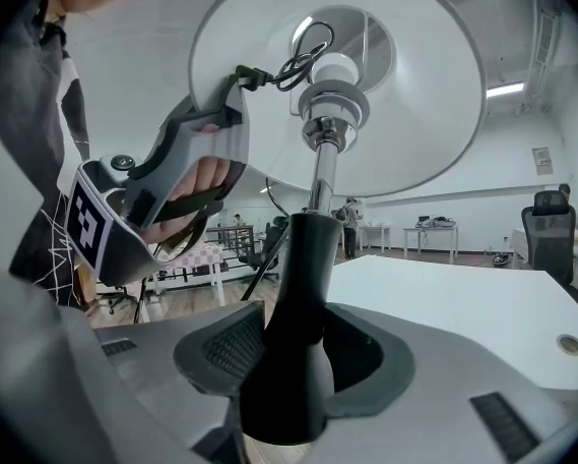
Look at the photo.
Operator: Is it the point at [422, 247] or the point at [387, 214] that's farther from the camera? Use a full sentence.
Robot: Depth comparison of the point at [422, 247] and the point at [387, 214]: the farther is the point at [387, 214].
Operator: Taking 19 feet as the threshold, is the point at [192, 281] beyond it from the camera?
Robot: no
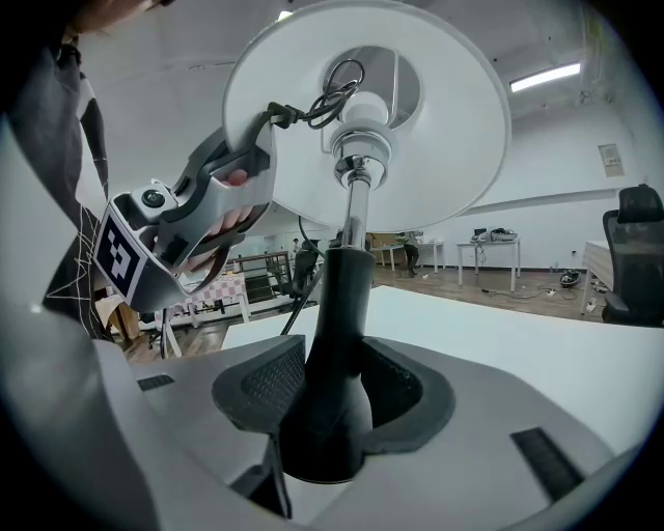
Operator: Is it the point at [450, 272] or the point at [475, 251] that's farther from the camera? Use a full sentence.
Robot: Depth comparison of the point at [450, 272] and the point at [475, 251]: the farther is the point at [450, 272].
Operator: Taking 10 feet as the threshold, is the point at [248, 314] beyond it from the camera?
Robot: no
